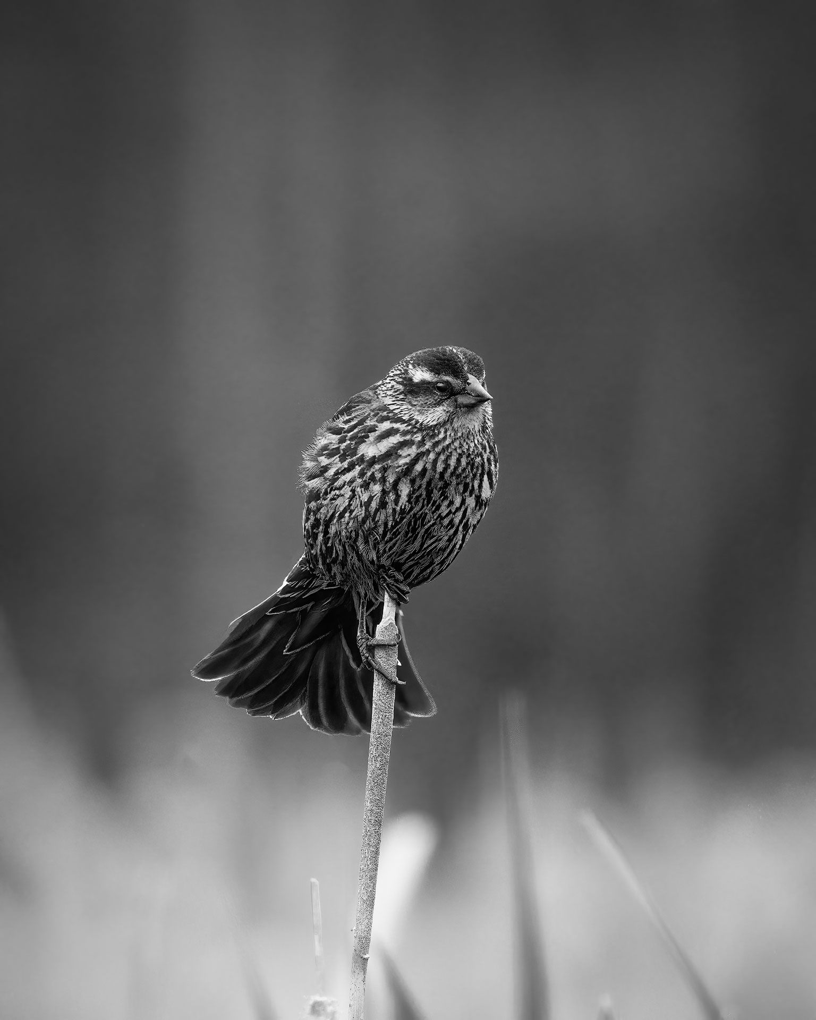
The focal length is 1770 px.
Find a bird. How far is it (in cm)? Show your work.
Pixel: (366, 545)
Endpoints: (280, 716), (464, 349)
Size in the image = √((464 − 280)² + (716 − 349)²) = 411 px
Real size ≈ 16.0 cm
Distance from the camera = focal length × real size / size in the image = 1770 × 16.0 / 411 = 68.9 cm
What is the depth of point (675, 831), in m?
0.95
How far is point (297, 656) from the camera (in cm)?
74.0
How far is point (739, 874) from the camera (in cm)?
88.7
